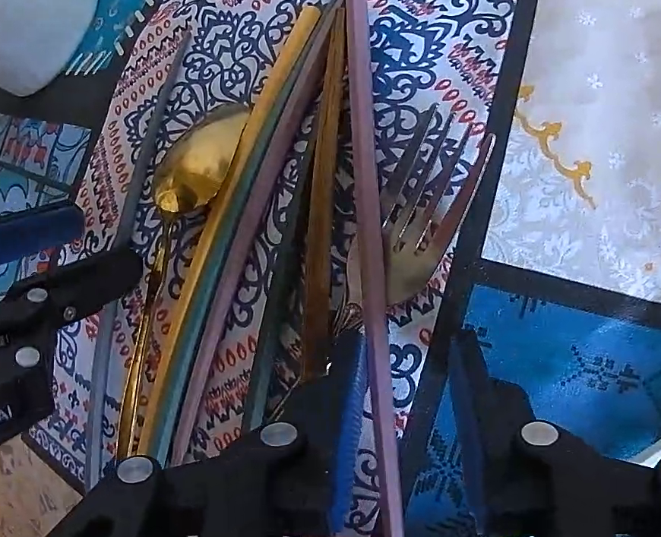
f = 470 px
Question: Depth reading at the silver fork at (422, 215) (cm)? No need to be exact.
Answer: 13 centimetres

Question: Is distance camera to the mauve chopstick at (369, 260) smaller than 7.7 centimetres? Write 1 for yes and 0 for no.
Answer: 0

